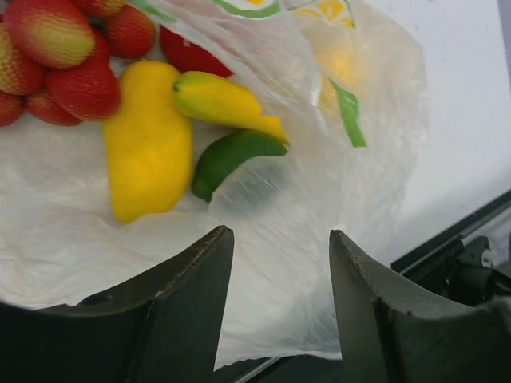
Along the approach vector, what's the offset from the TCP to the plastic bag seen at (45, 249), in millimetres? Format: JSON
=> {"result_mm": 43}
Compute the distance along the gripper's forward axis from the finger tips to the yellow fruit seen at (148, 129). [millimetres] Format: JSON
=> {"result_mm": 106}
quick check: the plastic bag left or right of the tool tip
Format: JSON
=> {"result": "left"}
